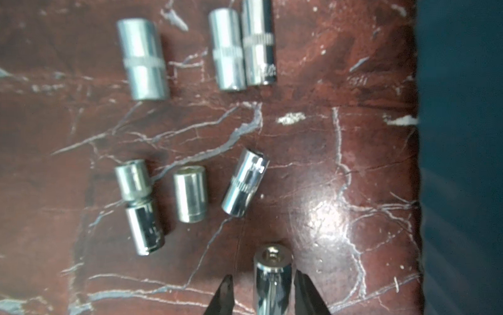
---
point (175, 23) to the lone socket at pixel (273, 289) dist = 105mm
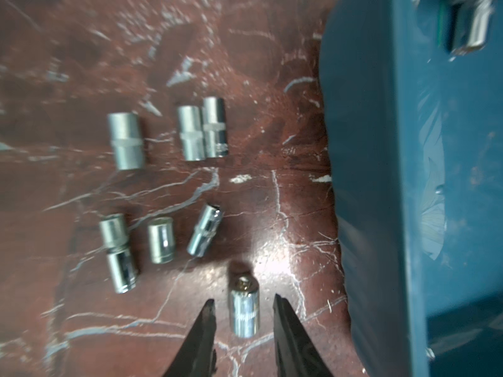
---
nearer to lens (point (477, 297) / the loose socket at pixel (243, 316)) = the loose socket at pixel (243, 316)
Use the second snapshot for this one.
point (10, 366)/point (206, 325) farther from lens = point (10, 366)
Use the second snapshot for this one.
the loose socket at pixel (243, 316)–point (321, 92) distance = 123mm
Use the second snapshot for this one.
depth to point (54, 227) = 105mm
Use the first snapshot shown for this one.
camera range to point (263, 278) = 86mm
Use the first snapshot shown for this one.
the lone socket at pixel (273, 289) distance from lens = 85mm
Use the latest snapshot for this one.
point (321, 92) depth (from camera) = 115mm
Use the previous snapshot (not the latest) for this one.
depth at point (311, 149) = 90mm
